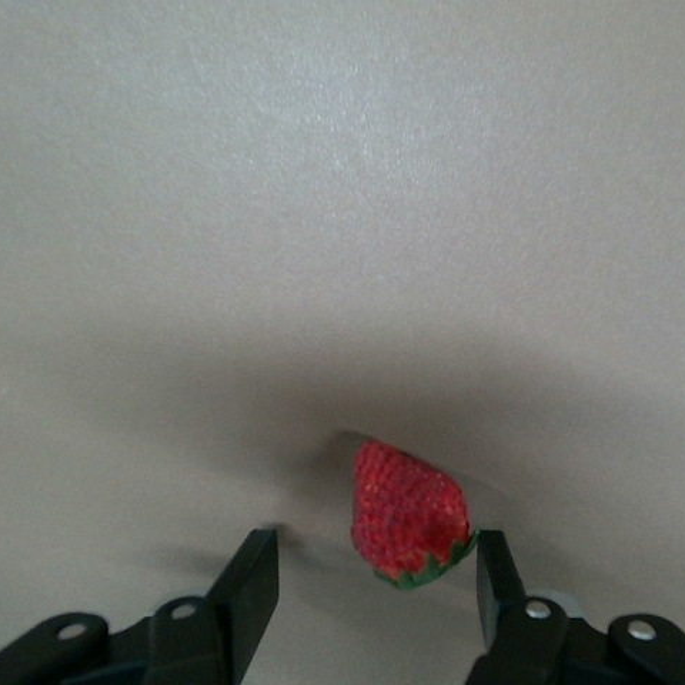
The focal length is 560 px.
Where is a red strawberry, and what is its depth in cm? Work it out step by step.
Location: (411, 528)
Endpoints: (355, 496), (467, 552)
Apparent size = √((467 - 355)² + (552 - 496)²) = 125 px
Physical size ≈ 3.3 cm
Distance from the camera = focal length · physical size / apparent size = 560 · 3.3 / 125 = 14.8 cm
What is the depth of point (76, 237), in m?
0.143
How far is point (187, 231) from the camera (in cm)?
14.4
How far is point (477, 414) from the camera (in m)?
0.156
